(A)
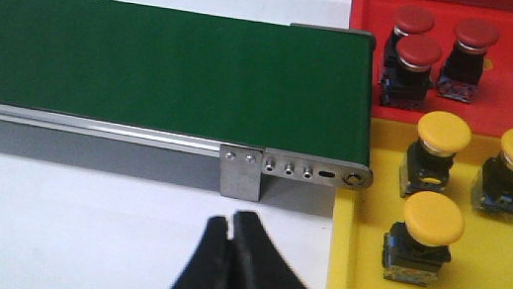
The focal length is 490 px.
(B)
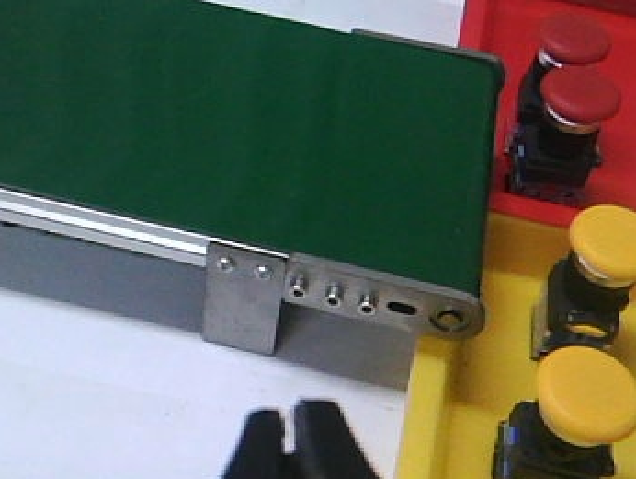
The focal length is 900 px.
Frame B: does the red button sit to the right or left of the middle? right
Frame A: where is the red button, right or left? right
